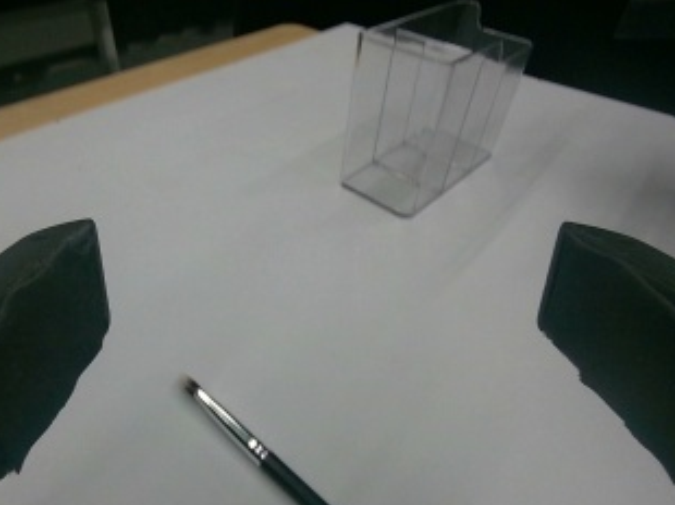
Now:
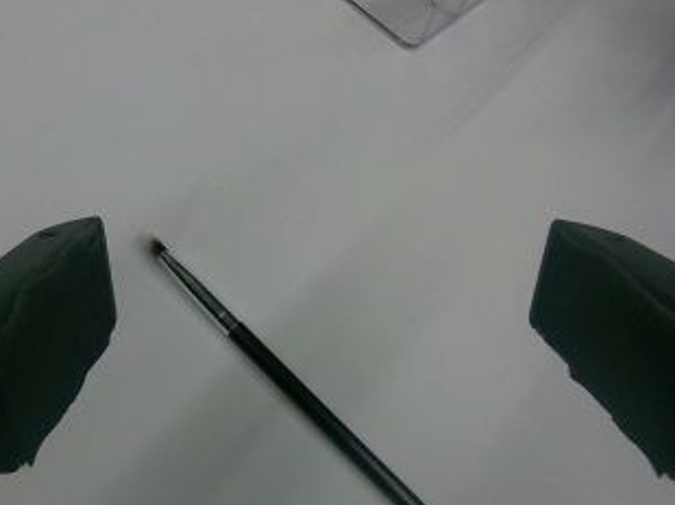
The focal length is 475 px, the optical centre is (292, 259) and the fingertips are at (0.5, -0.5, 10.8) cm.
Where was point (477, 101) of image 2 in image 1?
[472, 252]
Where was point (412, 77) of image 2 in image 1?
[410, 238]
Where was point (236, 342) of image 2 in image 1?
[268, 473]
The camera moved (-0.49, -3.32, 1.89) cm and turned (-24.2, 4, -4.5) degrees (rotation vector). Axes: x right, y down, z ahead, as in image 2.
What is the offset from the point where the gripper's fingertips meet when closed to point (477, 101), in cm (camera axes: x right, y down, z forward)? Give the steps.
Match in image 1: (472, 252)
Lens distortion: small
Corrected for the turn = (472, 252) rotated by (24.2, -4, 4.5) degrees = (458, 55)
Shift in y = 55 - 101 = -46 px
Pixels from centre = 55 - 259 = -204 px
Depth = (focal length * move down - pixels from centre * move ahead) / shift = (475 * (-3.32) - (-204) * 1.89) / (-46) = (-1577 - (-385.56)) / (-46) = -1191.44 / (-46) = 25.9 cm
Right of the camera = (x - centre x) * depth / focal length = (477 - 292) * 25.9 / 475 = 10.1 cm
Down from the camera = (y - centre y) * depth / focal length = (101 - 259) * 25.9 / 475 = -8.6 cm
From the fingertips = (right, down, depth) - fingertips = (10.1, -8.6, 25.9) - (0.5, -0.5, 10.8) = (9.6, -8.1, 15.1) cm
Between the fingers? no
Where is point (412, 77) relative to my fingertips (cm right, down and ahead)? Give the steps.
Match in image 1: (410, 238)
Lens distortion: small
Corrected for the turn = (410, 238) rotated by (24.2, -4, 4.5) degrees = (396, 32)
Shift in y = 32 - 77 = -45 px
Pixels from centre = 32 - 259 = -227 px
Depth = (focal length * move down - pixels from centre * move ahead) / shift = (475 * (-3.32) - (-227) * 1.89) / (-45) = (-1577 - (-429.03)) / (-45) = -1147.97 / (-45) = 25.5 cm
Right of the camera = (x - centre x) * depth / focal length = (412 - 292) * 25.5 / 475 = 6.4 cm
Down from the camera = (y - centre y) * depth / focal length = (77 - 259) * 25.5 / 475 = -9.8 cm
From the fingertips = (right, down, depth) - fingertips = (6.4, -9.8, 25.5) - (0.5, -0.5, 10.8) = (5.9, -9.3, 14.7) cm
Between the fingers? no
